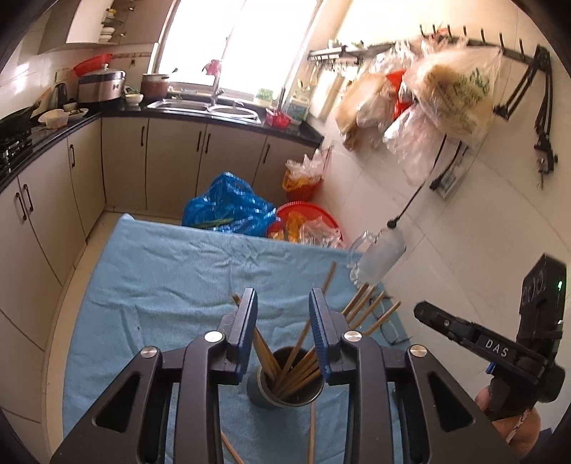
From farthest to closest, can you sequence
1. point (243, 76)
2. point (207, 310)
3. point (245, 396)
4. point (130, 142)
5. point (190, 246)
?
point (243, 76) → point (130, 142) → point (190, 246) → point (207, 310) → point (245, 396)

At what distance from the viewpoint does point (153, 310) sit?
1.017 ft

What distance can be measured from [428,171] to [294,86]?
1321 millimetres

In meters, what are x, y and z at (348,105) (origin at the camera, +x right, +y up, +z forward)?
(0.302, 0.617, 0.858)

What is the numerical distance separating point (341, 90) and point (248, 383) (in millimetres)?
1437

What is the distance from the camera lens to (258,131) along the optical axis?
1185 mm

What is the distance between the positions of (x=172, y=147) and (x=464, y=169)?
140.6 cm

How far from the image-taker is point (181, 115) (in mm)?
1010

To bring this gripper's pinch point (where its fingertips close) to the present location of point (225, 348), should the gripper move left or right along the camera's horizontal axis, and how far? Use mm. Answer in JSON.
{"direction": "left", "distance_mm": 23}

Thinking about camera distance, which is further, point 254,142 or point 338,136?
point 254,142

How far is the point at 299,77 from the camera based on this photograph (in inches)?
53.61

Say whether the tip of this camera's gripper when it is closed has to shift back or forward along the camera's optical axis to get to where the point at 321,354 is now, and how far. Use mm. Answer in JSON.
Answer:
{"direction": "back", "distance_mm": 49}

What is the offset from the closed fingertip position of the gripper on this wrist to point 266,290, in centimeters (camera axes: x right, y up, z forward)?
(-3.6, -7.0, 30.5)

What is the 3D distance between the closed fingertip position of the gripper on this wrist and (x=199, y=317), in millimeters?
271

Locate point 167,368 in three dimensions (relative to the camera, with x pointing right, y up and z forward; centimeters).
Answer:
(-4.4, -4.9, 6.3)

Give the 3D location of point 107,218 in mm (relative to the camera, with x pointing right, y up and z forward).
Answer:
(-1294, 144, 1222)

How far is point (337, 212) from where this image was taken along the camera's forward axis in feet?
3.487

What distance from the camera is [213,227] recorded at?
0.737 m

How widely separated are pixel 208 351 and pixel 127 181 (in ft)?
5.146

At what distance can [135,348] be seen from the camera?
0.248 m

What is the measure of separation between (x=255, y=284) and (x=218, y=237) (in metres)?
0.147

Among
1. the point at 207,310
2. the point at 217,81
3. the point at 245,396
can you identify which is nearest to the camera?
the point at 245,396

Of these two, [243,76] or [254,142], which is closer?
[254,142]

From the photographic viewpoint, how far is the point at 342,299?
48.4cm

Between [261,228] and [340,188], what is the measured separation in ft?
1.792

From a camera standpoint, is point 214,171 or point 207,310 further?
point 214,171

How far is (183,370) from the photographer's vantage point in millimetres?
60
